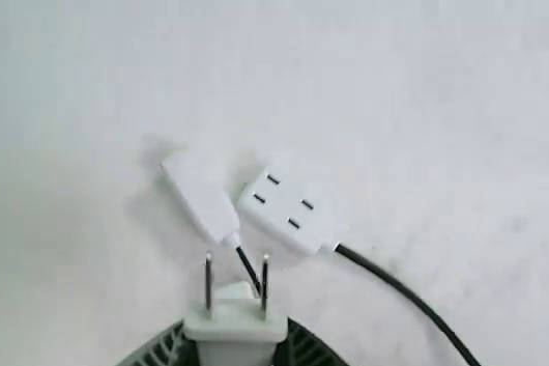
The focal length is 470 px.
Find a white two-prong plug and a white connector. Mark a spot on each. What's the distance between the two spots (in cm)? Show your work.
White two-prong plug: at (235, 331), depth: about 11.7 cm
White connector: at (205, 199), depth: about 23.7 cm
Offset across the image: about 4.6 cm
Depth offset = 23.7 - 11.7 = 12.0 cm
Distance = sqrt(offset across the image^2 + depth offset^2) = sqrt(4.6^2 + 12.0^2) = 12.9 cm
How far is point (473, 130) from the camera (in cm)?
23.6
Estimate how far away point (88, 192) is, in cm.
24.5
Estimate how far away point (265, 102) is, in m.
0.241
